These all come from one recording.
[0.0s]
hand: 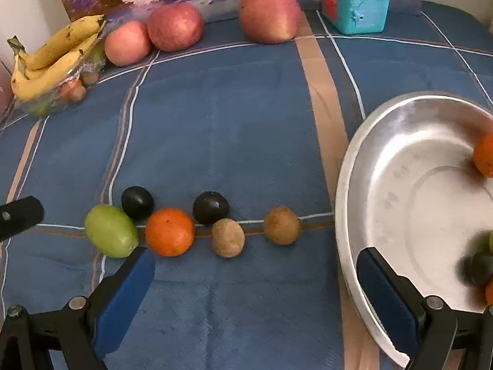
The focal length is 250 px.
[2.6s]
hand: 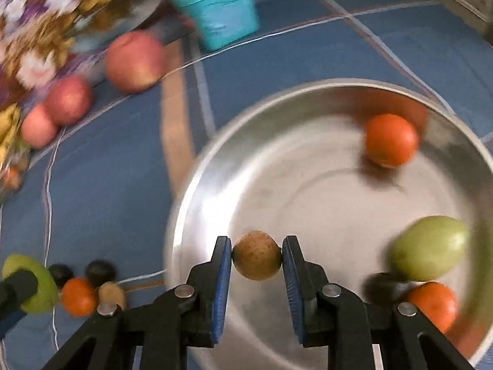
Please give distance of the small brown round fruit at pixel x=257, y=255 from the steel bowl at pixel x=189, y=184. 2.9 inches
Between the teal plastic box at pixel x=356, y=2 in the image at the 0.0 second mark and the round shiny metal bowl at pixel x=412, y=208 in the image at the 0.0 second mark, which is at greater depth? the teal plastic box
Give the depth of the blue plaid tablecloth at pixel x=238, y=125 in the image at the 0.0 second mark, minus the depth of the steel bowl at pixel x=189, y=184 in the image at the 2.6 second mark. 2.2 inches
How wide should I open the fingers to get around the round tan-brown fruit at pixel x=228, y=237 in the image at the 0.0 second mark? 0.9 inches
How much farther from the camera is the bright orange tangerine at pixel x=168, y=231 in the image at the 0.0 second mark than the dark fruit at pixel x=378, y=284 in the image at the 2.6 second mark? 1.5 inches
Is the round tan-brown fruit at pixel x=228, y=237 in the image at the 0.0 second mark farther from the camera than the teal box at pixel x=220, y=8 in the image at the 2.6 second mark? no
